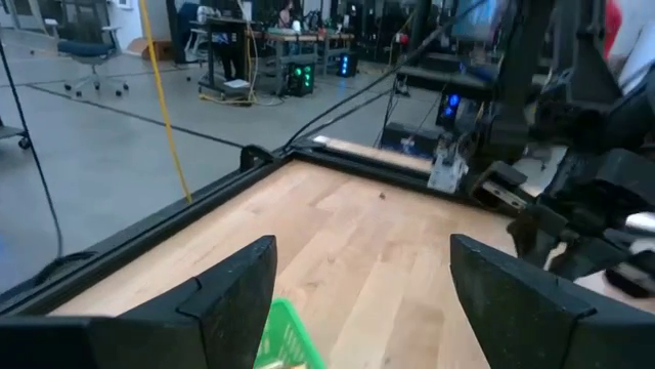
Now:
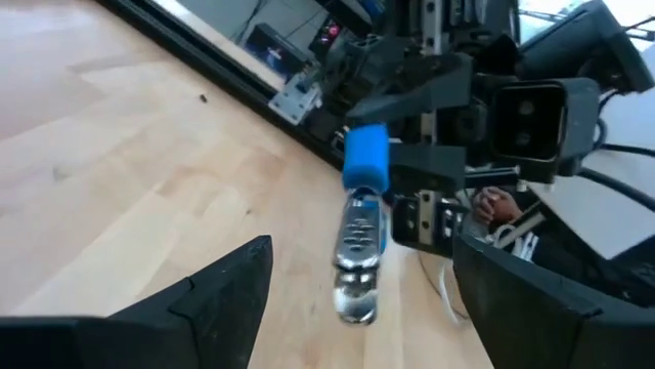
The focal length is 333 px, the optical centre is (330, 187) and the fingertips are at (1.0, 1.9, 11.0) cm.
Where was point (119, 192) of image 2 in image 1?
[360, 265]
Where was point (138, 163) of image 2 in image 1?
[363, 245]
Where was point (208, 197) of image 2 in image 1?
[411, 257]
